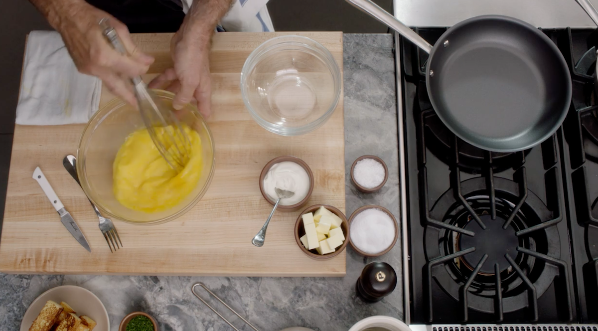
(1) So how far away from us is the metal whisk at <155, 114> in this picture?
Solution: I'd estimate 89.3 cm.
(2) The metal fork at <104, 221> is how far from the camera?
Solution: 91.1 cm or so.
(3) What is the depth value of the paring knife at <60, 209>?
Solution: About 91.8 cm.
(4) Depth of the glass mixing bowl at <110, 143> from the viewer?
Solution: Depth: 90.5 cm.
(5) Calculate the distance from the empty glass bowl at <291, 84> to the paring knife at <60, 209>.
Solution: Roughly 47.6 cm.
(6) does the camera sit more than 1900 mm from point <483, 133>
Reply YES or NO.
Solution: NO
